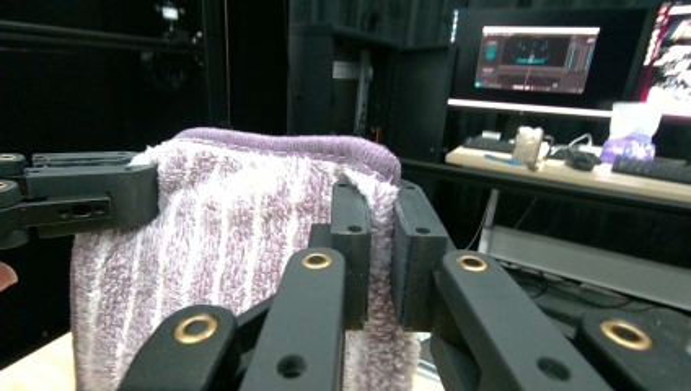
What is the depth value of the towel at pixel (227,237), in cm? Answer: about 12.9cm
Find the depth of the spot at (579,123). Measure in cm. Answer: about 138.3cm
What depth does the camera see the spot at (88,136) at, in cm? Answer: about 109.2cm
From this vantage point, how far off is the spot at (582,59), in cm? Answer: about 122.9cm
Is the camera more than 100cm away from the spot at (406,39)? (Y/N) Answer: Y
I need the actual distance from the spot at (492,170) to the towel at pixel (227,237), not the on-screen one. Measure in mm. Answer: about 1037mm
